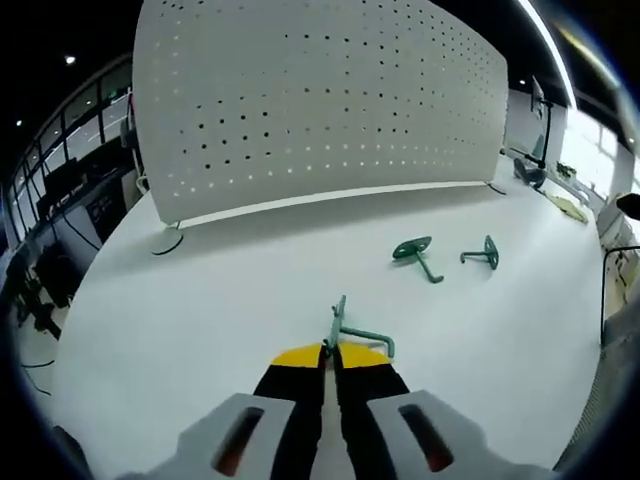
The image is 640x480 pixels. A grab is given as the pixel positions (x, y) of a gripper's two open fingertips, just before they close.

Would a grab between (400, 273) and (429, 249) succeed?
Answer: No

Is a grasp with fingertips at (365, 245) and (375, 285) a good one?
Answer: No

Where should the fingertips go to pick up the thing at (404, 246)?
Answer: [[393, 242], [444, 273]]

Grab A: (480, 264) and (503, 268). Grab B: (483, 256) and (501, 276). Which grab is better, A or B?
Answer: A

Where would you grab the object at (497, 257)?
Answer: [[475, 265], [500, 255]]

